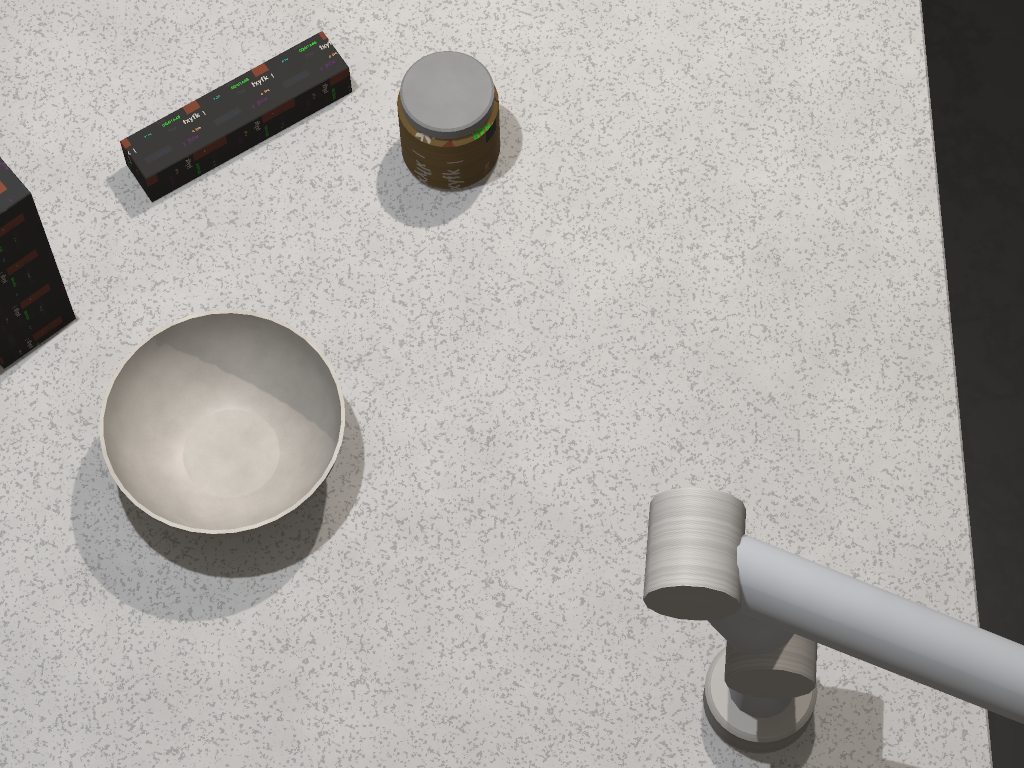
Q1. How much distance separates the camera from the box near column 236, row 116? Answer in centimeters. Reply in plain English.
A1. From the lens, the box near column 236, row 116 is about 220 centimeters away.

Q2. What depth would a depth sensor at the camera report for the jar near column 449, row 120? Answer in centimeters. Reply in plain English.
A2. From the look of it, the jar near column 449, row 120 is 213 centimeters from the camera.

Q3. Between the spot at pixel column 171, row 403 and the spot at pixel column 216, row 119, what's the distance? Answer in centimeters. Reply in plain English.
A3. The actual distance between the spot at pixel column 171, row 403 and the spot at pixel column 216, row 119 is close to 25 centimeters.

Q4. Please give distance of the spot at pixel column 22, row 277 from the spot at pixel column 66, row 227. Answer in centimeters. Reply in plain English.
A4. distance from the spot at pixel column 22, row 277 to the spot at pixel column 66, row 227 is roughly 15 centimeters

Q5. Compute the norm of the vector from the box near column 236, row 116 to the jar near column 449, row 120. Answer in centimeters. Reply in plain English.
A5. A string stretched from the box near column 236, row 116 to the jar near column 449, row 120 would measure 19 centimeters.

Q6. How far does the camera sit from the bowl near column 222, row 423? Answer in centimeters. Reply in plain English.
A6. The bowl near column 222, row 423 is at a depth of 212 centimeters.

Q7. what is distance of the spot at pixel column 171, row 403 to the camera
Answer in centimeters. Reply in plain English.
A7. Measured from the camera, the spot at pixel column 171, row 403 is 212 centimeters away.

